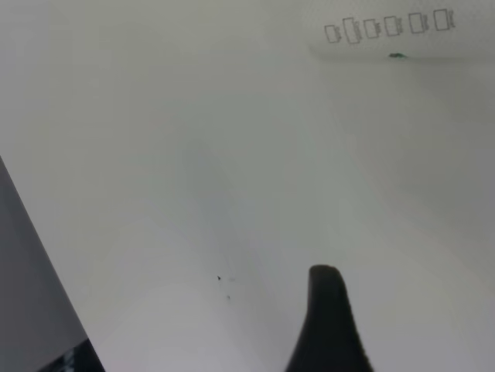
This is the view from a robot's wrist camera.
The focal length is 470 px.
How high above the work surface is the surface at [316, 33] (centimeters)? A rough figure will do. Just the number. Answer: 0
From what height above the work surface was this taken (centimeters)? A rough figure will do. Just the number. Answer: 37
